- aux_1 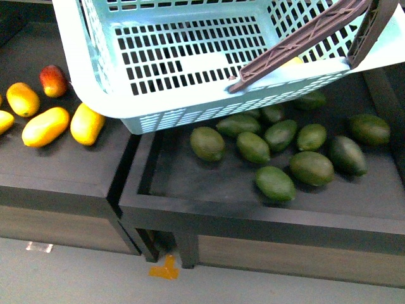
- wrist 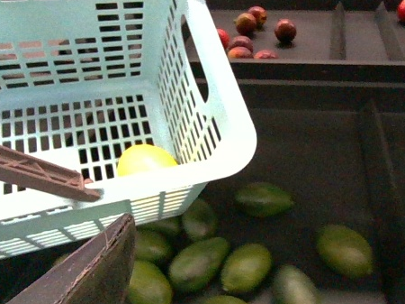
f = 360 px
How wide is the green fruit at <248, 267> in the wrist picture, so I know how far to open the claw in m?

I'd estimate 0.077 meters.

